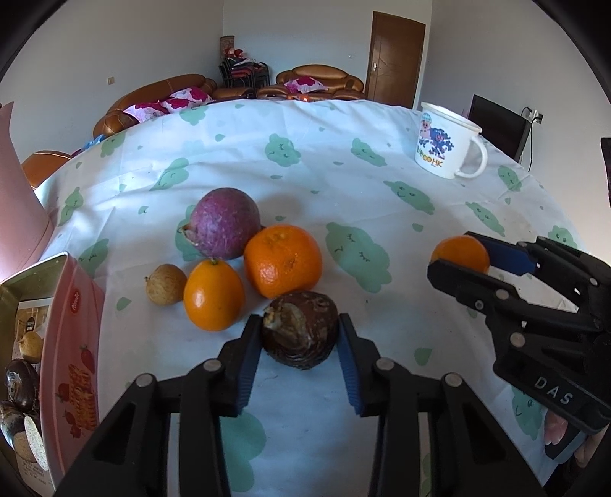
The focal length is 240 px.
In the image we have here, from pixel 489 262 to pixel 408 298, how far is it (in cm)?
6.2

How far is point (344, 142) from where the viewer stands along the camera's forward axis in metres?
0.304

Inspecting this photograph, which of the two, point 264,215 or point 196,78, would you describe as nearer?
point 264,215

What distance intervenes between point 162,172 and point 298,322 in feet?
0.871

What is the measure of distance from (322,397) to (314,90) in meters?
3.428

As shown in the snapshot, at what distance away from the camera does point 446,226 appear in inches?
7.89

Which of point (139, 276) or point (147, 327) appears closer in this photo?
point (147, 327)

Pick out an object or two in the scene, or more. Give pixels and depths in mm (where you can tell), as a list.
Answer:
- dark brown wrinkled fruit (299, 334): 100 mm
- purple fruit (223, 222): 131 mm
- small tan fruit (165, 284): 123 mm
- open pink tin (72, 344)

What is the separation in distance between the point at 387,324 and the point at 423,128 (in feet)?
0.948

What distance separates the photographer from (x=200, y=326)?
0.377ft

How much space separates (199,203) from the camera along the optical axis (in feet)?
0.448

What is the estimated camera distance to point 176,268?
0.436 ft

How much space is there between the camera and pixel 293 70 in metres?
2.754

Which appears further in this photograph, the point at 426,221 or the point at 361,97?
the point at 361,97

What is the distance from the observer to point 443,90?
80.38 inches

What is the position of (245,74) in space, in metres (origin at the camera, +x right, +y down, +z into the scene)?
(-0.840, -2.924, 2.720)

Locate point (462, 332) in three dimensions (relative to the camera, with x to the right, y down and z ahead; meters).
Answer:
(0.113, 0.048, 0.127)

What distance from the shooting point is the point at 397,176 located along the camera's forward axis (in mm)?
260
